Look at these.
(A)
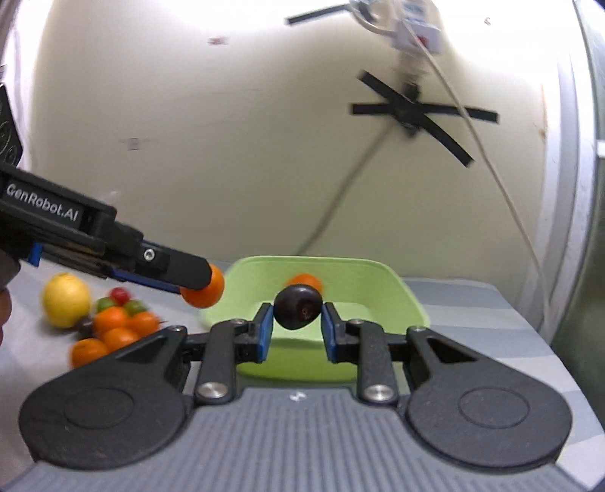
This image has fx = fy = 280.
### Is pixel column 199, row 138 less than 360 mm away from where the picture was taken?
no

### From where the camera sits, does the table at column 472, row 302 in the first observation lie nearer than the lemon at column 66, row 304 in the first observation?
no

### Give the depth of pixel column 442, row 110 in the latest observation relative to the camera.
344 mm

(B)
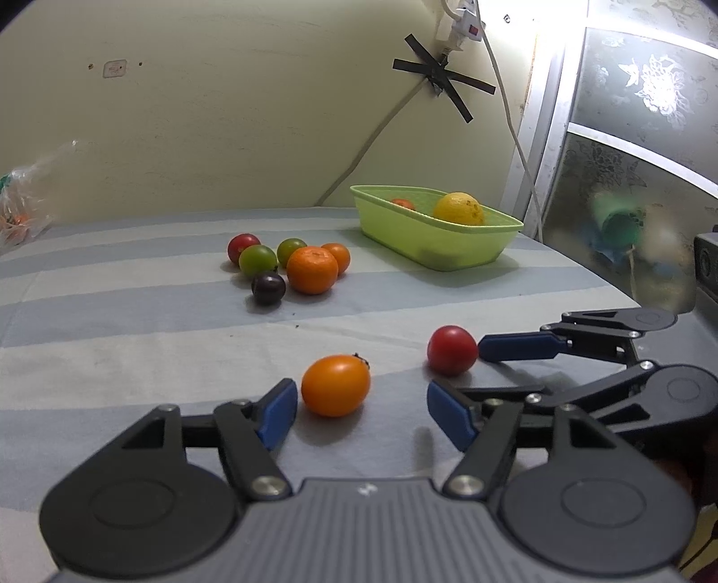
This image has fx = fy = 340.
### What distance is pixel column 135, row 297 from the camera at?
213 mm

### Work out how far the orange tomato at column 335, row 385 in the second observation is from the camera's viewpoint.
149 mm

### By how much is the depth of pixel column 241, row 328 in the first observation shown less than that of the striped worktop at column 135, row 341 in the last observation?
74 mm

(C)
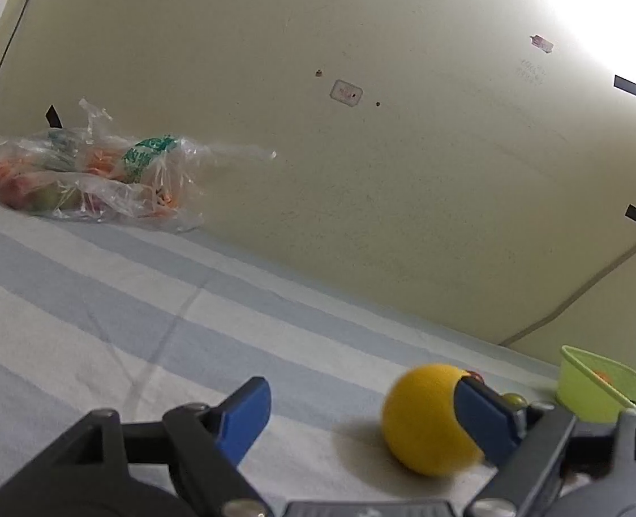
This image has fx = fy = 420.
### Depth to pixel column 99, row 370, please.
200 mm

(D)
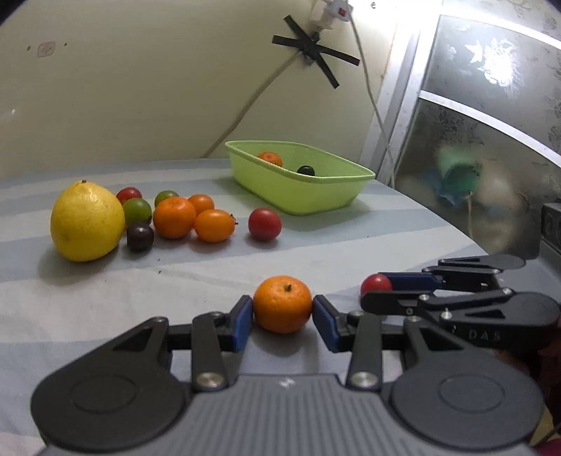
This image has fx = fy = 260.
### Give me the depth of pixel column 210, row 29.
331 mm

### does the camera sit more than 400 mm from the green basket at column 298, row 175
no

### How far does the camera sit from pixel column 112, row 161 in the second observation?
330 mm

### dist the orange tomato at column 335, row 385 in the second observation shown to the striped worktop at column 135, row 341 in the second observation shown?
136 mm

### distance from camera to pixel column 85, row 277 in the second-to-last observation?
283 mm

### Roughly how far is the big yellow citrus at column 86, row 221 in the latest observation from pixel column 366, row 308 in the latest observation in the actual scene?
214 mm

